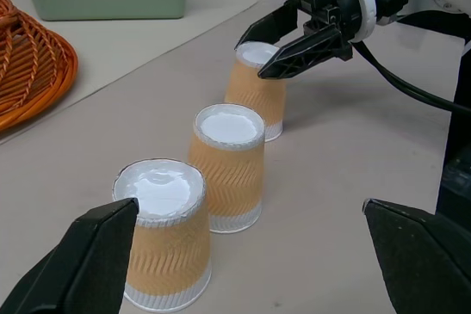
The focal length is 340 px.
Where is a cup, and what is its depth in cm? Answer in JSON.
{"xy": [169, 265], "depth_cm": 19.3}
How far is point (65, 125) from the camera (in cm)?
35.1
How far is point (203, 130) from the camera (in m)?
0.240
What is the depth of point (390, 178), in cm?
33.6
